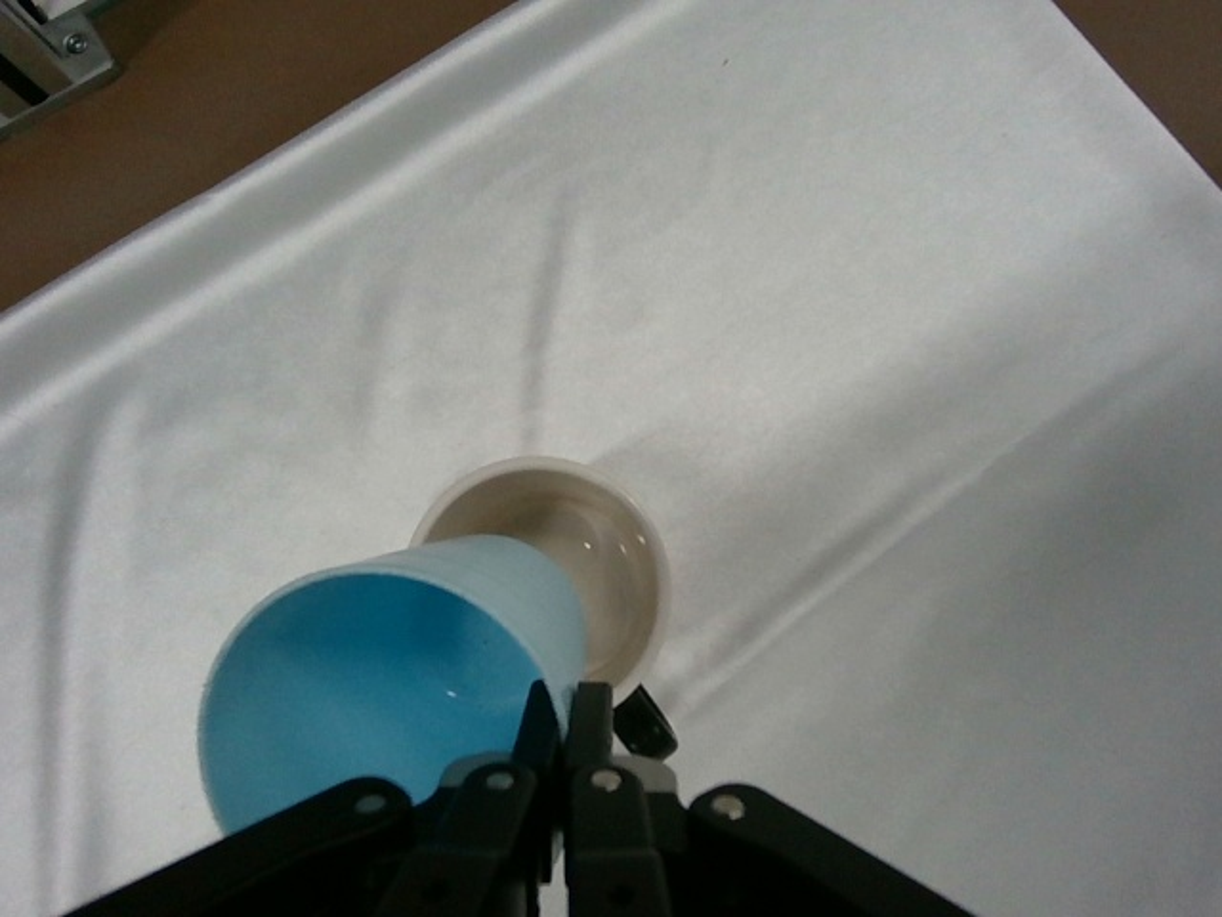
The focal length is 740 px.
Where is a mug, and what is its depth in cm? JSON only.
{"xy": [596, 545], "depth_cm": 34.2}
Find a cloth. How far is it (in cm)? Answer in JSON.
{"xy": [858, 287], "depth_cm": 36.7}
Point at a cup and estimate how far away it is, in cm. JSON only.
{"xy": [363, 677], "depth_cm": 19.5}
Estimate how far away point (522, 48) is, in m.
0.379
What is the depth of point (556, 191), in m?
0.373
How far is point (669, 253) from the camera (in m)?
0.369
